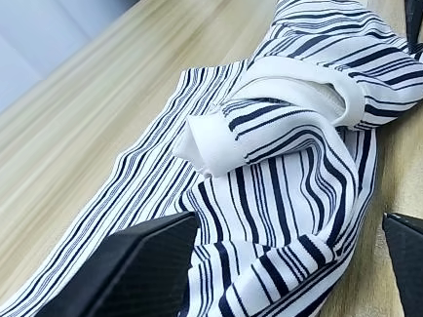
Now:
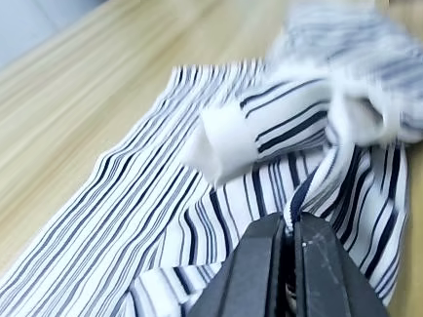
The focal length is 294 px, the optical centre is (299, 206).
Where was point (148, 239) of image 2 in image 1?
hidden
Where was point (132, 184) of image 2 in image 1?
[145, 179]
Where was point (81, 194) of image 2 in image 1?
[103, 191]
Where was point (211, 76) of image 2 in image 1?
[215, 74]
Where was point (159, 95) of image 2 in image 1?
[170, 96]
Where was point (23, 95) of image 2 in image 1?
[58, 102]
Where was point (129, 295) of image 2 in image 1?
hidden
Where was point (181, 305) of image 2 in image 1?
hidden
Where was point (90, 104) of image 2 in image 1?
[113, 107]
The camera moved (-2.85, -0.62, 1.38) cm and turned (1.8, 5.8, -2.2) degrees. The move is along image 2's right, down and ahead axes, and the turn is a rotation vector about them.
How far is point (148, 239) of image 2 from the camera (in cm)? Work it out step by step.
Match in image 1: hidden, so can't triangulate
Estimated depth ≈ 17.9 cm
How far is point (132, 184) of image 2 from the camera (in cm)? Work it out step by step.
Match in image 1: (145, 179)
Lens distortion: small
With the camera's turn undone = (145, 179) rotated by (-1.8, -5.8, 2.2) degrees = (106, 180)
Parallax in x = 106 - 132 = -26 px
Pixels from centre = 106 - 299 = -193 px
Depth = (focal length × move right - pixels from centre × move ahead) / parallax = (294 × (-2.85) - (-193) × 1.38) / (-26) = (-837.9 - (-266.34)) / (-26) = -571.56 / (-26) = 22.0 cm
